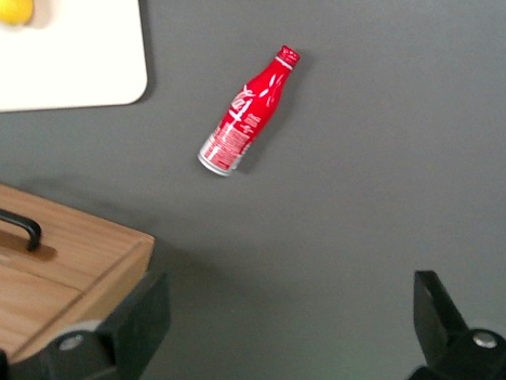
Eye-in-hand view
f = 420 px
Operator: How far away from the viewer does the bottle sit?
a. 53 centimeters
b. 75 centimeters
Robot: a
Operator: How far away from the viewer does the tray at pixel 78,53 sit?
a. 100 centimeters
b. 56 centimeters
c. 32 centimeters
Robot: b
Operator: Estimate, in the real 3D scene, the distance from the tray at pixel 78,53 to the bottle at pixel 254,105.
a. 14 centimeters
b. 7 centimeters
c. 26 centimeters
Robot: c
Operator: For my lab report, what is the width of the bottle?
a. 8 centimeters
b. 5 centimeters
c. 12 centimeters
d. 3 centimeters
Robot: b
